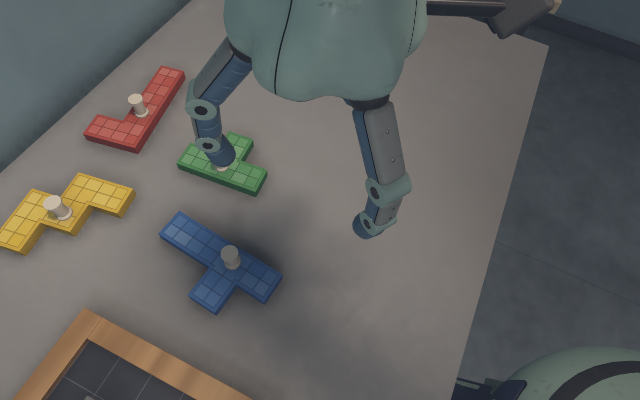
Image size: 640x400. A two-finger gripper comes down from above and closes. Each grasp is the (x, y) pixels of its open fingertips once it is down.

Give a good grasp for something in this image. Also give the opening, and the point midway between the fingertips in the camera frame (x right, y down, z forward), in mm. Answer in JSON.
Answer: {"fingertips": [[122, 102], [165, 119]], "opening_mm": 74, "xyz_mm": [-260, -130, 574]}

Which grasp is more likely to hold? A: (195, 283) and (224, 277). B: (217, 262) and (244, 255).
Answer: B

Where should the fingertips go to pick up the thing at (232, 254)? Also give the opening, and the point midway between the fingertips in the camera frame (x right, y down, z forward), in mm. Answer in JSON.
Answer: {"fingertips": [[214, 265], [248, 253]], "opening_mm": 41, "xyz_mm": [-105, 71, 465]}

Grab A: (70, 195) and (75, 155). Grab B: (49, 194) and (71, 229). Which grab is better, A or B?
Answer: B

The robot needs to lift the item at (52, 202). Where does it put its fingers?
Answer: [[46, 222], [76, 199]]

